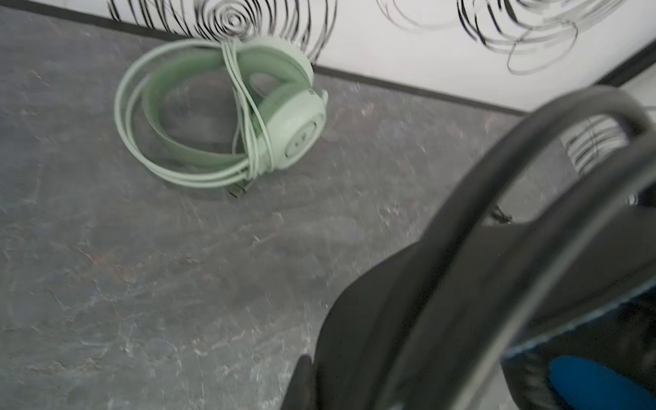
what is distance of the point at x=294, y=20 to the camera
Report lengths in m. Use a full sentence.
Seen from the camera, the point at x=294, y=20 lies at a depth of 0.493 metres.
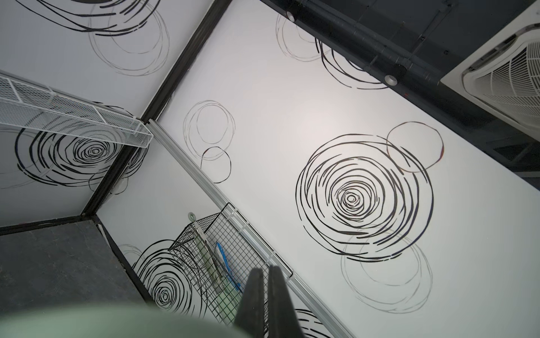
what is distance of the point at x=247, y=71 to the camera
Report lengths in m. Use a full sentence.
Seen from the camera, the point at x=247, y=71 lies at a depth of 0.608 metres.
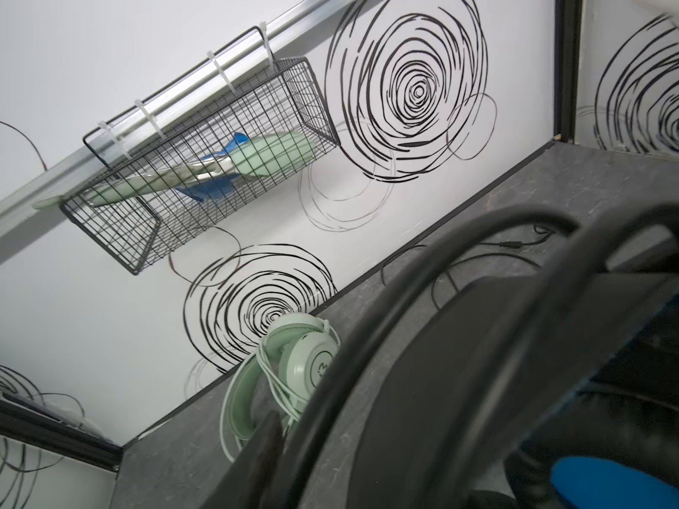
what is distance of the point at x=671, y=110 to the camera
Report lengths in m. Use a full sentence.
Seen from the camera, the point at x=671, y=110 lies at a depth of 0.483 metres.
